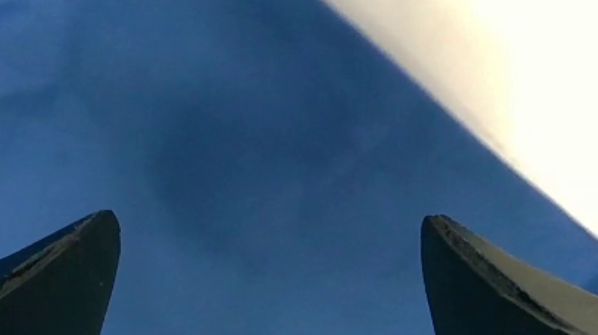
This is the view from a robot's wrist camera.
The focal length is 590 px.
Operator: which way to nudge the arm for the blue cloth at (x=52, y=42), left or right
A. left
B. right
Robot: A
Operator: Question for the scene: gripper goes 3 inches ahead in its facing direction — is the blue cloth at (x=52, y=42) still beyond it?
A. No
B. Yes
Robot: A
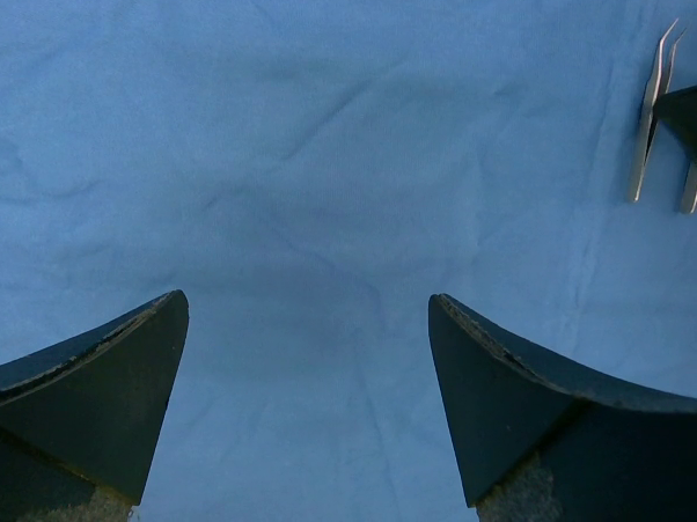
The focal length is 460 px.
Operator: which way to nudge the arm for the tweezers at (x=659, y=81), left or right
A. right
B. left
Robot: A
Operator: Question for the scene: gripper goes 5 inches ahead in its facing direction — is the tweezers at (x=659, y=81) still beyond it?
A. Yes
B. No
Robot: A
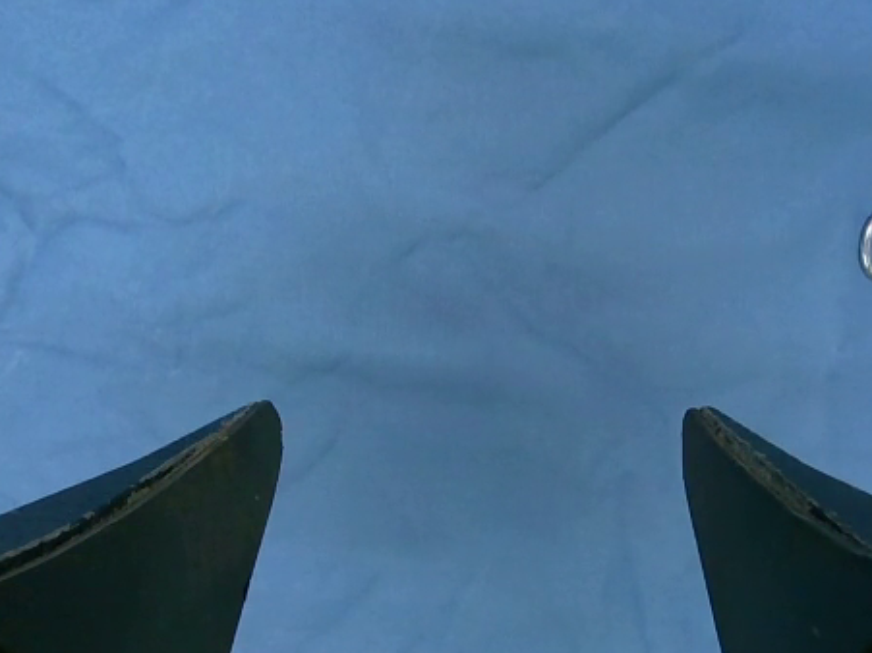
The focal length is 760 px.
Operator: Question for the scene: gripper goes 2.3 inches ahead in its facing direction — is the blue cloth at (x=488, y=165) still beyond it?
A. Yes
B. No
Robot: A
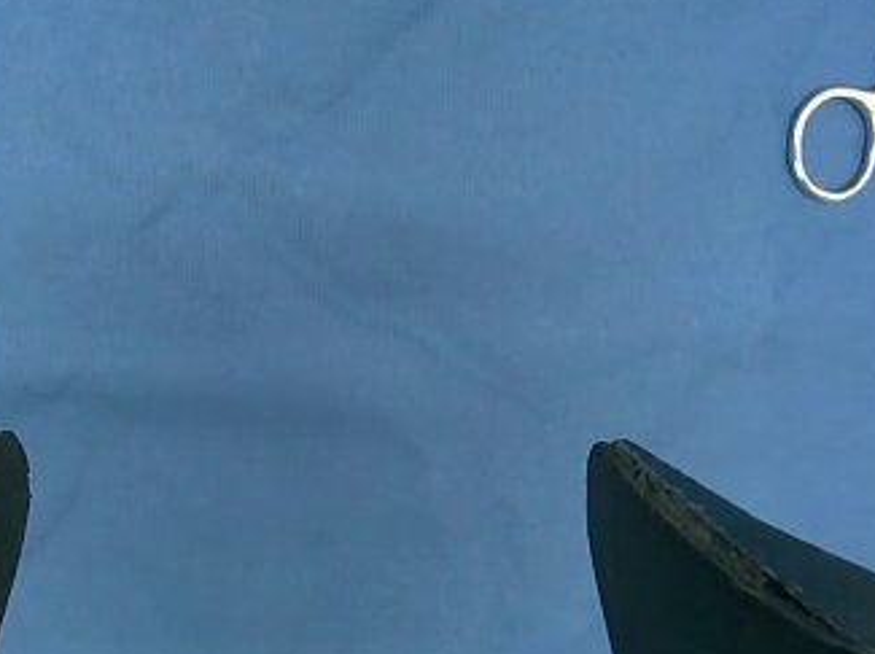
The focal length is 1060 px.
Operator: Question for the scene: gripper goes 10 inches ahead in its facing direction — is the blue cloth at (x=251, y=95) still beyond it?
A. No
B. Yes
Robot: A
